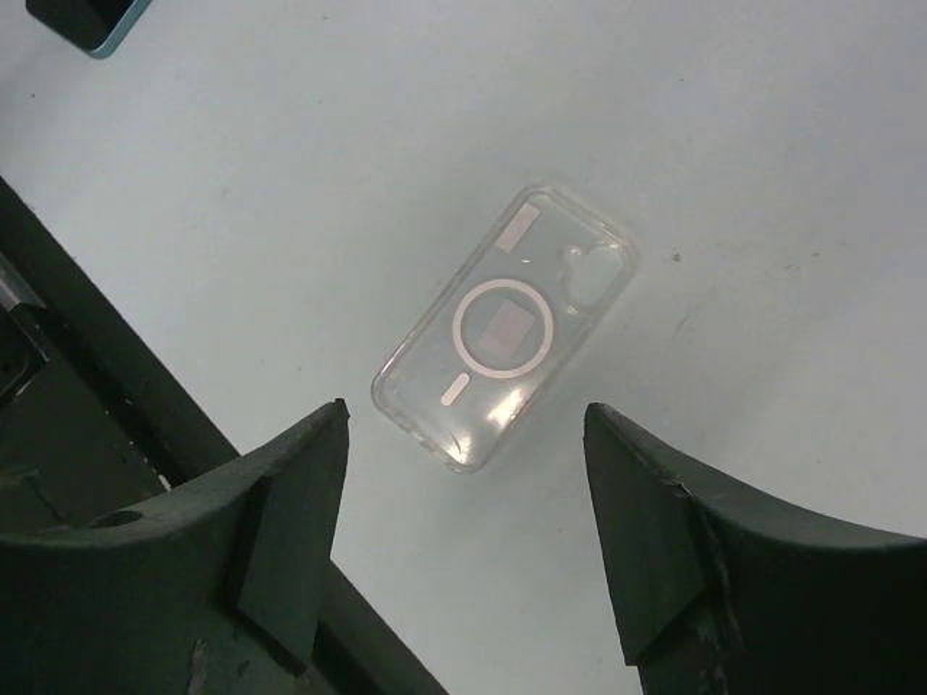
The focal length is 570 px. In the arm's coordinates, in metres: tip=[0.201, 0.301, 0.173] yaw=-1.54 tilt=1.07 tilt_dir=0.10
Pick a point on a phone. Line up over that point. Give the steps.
Phone: at (94, 25)
Going straight down, the gripper lands at: (508, 435)
Offset right in the image ≈ -0.254 m
Offset up in the image ≈ 0.258 m
Image right, in the arm's axes = (cos(yaw), sin(yaw)) = (cos(-1.54), sin(-1.54)) = (0.031, -1.000)
Image up, in the arm's axes = (-sin(yaw), cos(yaw)) = (1.000, 0.031)
Move = offset right * image right + offset up * image up = -0.254 * (0.031, -1.000) + 0.258 * (1.000, 0.031) = (0.250, 0.262) m
Goal = tip + move = (0.201, 0.301) + (0.250, 0.262) = (0.451, 0.563) m
Length of the move = sqrt(0.250^2 + 0.262^2) = 0.362 m
Lined up before the move (within 0.02 m)? 0.362 >= 0.02, so no
